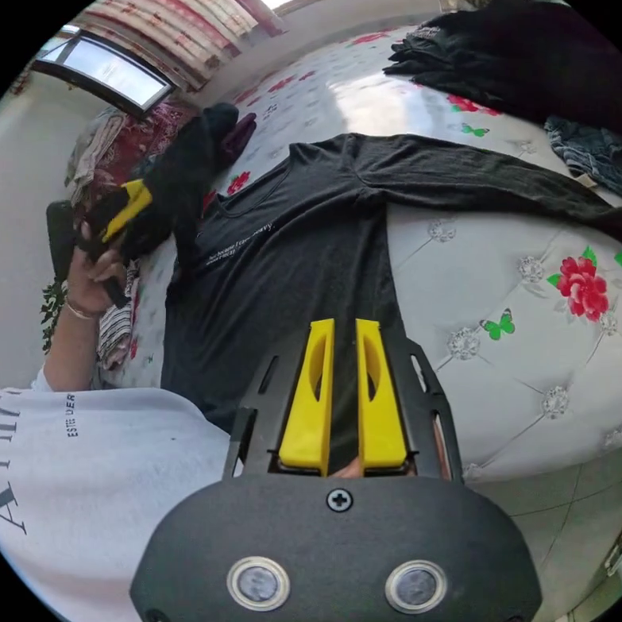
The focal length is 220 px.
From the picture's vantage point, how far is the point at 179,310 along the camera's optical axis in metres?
0.658

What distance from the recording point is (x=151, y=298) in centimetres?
86.6

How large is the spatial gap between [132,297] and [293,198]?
1.023 meters

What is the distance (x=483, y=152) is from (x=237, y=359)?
0.673 meters

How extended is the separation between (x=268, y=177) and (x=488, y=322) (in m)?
0.664

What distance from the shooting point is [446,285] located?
295 millimetres

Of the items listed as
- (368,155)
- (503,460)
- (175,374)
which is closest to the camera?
(503,460)

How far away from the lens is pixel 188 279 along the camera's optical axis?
0.674 m

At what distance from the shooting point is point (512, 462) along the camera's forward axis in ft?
0.572

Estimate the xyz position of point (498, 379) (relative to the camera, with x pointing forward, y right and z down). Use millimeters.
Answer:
(221, 247, 86)

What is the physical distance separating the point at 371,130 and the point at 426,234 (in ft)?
1.220

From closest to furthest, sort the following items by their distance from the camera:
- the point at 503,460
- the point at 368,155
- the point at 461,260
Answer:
the point at 503,460 < the point at 461,260 < the point at 368,155

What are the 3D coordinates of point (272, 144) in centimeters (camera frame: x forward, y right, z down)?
(69.2, -15.3, -60.7)

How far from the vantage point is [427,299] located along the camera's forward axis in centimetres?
30.4

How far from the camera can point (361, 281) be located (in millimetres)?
359

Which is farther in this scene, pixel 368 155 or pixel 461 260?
pixel 368 155

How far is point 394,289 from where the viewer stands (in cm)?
32.7

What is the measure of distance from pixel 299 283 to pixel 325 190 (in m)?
0.219

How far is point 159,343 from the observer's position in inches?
28.18

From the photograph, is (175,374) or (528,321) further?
(175,374)

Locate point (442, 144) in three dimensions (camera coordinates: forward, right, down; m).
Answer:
(0.350, 0.265, -0.360)

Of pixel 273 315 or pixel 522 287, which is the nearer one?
pixel 522 287

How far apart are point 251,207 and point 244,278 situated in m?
0.232
